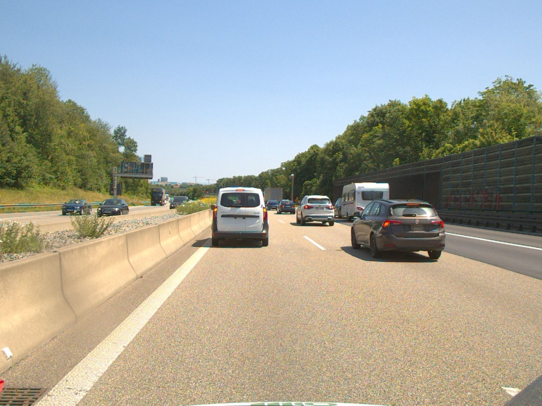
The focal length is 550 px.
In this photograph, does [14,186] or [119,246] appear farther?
[14,186]

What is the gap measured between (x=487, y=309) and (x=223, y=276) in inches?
186

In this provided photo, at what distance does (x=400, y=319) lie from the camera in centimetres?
676

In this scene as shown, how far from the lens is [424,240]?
12934 millimetres

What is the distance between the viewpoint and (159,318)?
21.8 ft

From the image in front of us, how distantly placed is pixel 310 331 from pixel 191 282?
3.74m

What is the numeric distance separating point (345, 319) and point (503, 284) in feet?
14.3

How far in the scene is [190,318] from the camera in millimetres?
6708

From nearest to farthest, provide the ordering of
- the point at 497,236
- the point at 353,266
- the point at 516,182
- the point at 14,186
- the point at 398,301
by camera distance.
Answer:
the point at 398,301 → the point at 353,266 → the point at 497,236 → the point at 516,182 → the point at 14,186

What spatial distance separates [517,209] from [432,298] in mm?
26408

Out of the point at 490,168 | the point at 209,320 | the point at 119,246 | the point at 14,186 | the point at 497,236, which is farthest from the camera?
the point at 14,186

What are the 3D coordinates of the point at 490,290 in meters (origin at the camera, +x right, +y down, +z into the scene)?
(3.62, 1.38, 9.08)

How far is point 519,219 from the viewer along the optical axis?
28.6 m

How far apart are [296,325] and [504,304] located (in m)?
3.50

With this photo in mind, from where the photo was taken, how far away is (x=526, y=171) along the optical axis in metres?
31.0

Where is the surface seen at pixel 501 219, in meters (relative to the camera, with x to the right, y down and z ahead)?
(12.82, 0.88, 30.56)

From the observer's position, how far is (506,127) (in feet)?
151

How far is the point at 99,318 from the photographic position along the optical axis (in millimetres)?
6558

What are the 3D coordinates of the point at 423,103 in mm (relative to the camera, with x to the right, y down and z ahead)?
(18798, -11719, 67404)

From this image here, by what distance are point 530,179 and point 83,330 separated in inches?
1162

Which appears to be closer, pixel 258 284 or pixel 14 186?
pixel 258 284

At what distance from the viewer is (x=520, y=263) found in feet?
42.5

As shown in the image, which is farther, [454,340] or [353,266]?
[353,266]
